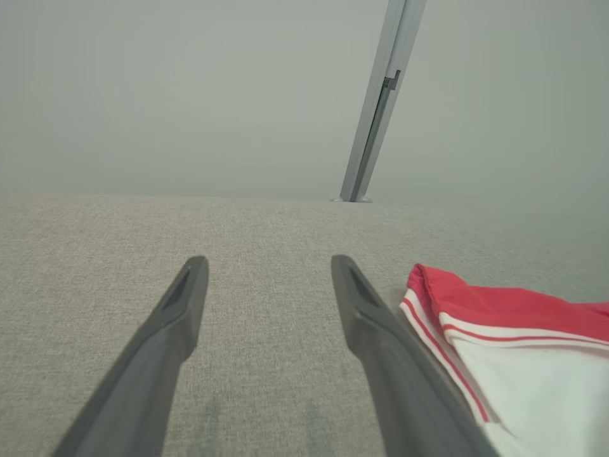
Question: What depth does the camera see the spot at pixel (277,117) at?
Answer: 61.0 cm

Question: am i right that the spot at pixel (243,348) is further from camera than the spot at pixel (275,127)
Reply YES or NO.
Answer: NO

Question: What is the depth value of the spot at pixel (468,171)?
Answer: 77.6 cm

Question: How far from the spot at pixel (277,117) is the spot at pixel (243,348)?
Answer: 52.2 cm

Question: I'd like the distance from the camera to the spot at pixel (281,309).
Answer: 20.7 cm

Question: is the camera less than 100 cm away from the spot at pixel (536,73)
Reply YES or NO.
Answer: YES

